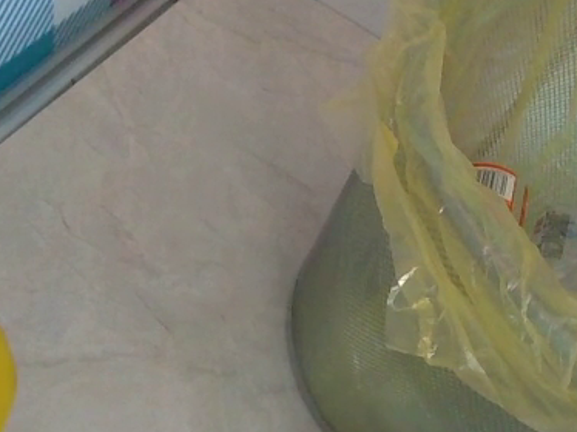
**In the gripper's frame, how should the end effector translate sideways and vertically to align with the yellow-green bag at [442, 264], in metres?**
right 0.046 m / down 0.067 m

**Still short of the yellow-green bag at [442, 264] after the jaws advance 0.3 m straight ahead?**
no

